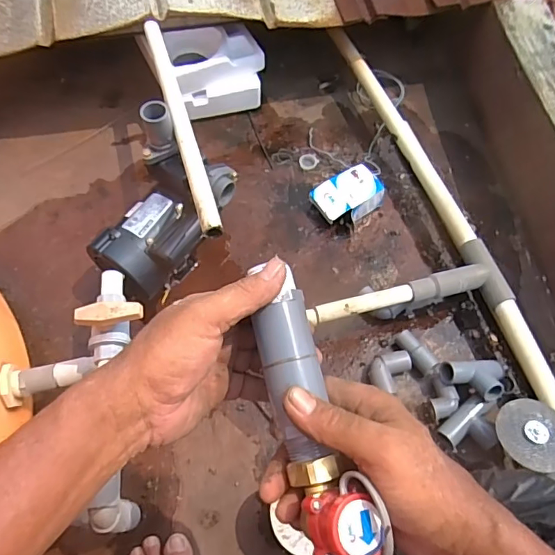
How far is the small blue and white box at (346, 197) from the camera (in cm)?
91.5
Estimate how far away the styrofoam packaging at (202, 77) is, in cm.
100.2
